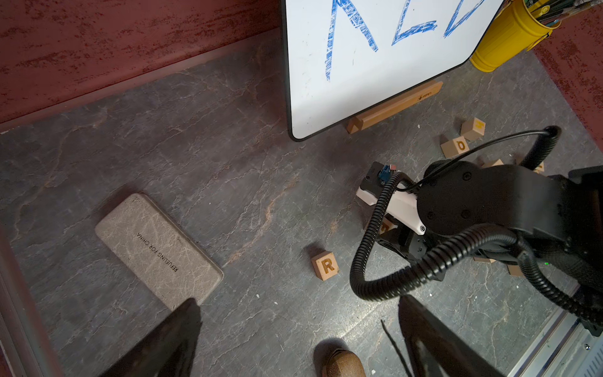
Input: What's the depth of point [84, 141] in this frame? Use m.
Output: It's roughly 0.31 metres from the lens.
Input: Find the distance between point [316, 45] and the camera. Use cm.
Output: Roughly 23 centimetres.
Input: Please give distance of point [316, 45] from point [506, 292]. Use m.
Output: Around 0.53 metres, point to point.
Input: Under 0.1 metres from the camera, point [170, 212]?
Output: no
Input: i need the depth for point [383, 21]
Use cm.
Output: 25 centimetres.
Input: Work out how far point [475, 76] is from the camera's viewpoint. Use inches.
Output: Close to 20 inches.
